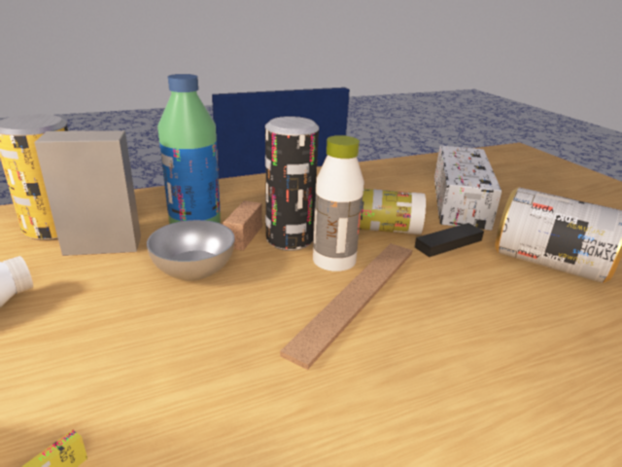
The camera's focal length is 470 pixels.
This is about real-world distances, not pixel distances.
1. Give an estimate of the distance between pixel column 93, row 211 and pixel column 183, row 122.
4.9in.
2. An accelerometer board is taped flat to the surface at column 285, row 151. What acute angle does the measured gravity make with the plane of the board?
0 degrees.
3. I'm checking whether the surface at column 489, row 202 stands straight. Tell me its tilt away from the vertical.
0 degrees.
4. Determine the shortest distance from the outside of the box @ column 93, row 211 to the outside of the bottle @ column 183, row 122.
1.4in.
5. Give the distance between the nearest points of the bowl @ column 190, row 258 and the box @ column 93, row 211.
1.2in.
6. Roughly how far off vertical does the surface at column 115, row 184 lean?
0 degrees.
